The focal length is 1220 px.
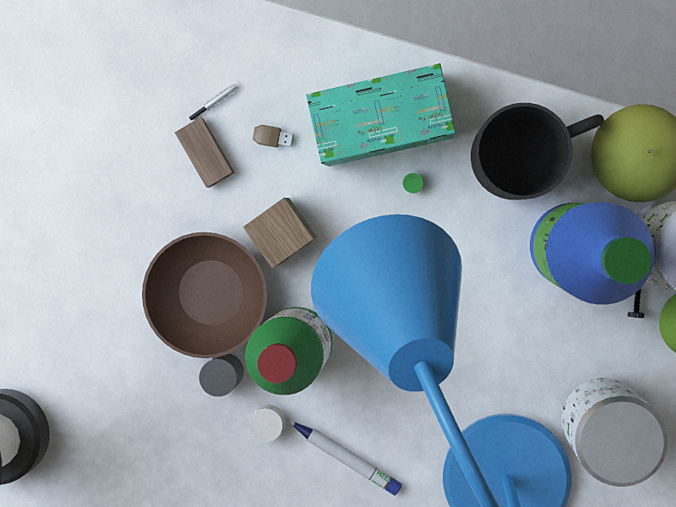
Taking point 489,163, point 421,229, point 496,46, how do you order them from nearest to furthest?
1. point 421,229
2. point 489,163
3. point 496,46

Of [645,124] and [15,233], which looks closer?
[645,124]

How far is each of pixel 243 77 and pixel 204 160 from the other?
8.4 centimetres

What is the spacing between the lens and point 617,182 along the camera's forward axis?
40.20 inches

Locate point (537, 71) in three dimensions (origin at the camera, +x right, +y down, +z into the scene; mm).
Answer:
(315, -287, 1920)

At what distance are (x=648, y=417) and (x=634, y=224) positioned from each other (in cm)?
18.5

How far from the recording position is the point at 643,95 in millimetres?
1909

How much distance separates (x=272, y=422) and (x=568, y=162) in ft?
1.144

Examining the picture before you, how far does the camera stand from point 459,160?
1092mm

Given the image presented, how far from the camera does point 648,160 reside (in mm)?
1004

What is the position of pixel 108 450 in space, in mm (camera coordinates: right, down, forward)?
(-212, 182, 1126)

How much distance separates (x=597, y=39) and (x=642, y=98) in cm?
11.6

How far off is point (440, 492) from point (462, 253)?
0.712ft

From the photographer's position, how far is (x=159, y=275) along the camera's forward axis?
1093 mm

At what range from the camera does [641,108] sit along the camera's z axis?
1.021 metres

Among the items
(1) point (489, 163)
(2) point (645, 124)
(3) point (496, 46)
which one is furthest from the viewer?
(3) point (496, 46)

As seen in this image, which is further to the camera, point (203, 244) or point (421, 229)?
point (203, 244)

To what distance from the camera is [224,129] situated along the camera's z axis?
43.54 inches

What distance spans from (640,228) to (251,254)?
351 millimetres

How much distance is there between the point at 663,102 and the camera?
190.8 cm

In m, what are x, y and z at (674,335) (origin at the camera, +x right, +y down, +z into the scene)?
(0.287, 0.070, 1.037)

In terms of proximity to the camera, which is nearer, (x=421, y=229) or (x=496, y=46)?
(x=421, y=229)

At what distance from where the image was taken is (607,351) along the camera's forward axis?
1089 millimetres
